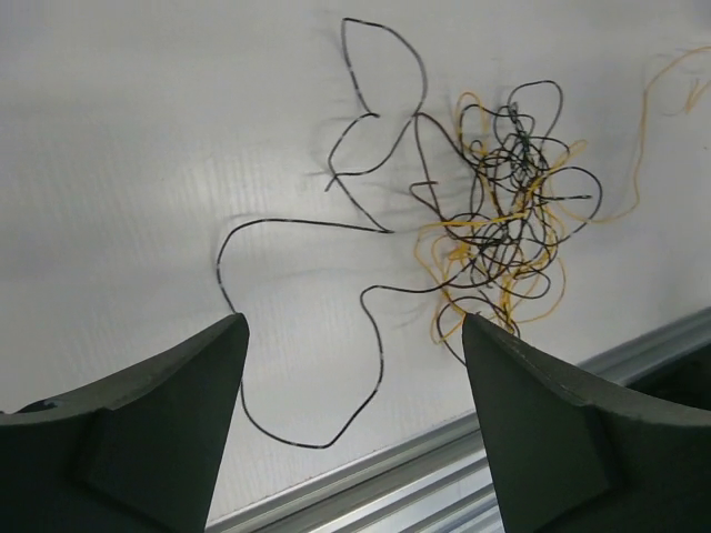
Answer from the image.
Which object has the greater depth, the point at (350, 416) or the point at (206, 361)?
the point at (350, 416)
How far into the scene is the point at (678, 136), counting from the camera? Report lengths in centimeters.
about 41.0 centimeters
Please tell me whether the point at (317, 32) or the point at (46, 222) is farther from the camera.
the point at (317, 32)
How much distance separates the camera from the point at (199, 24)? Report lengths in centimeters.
about 22.3 centimeters
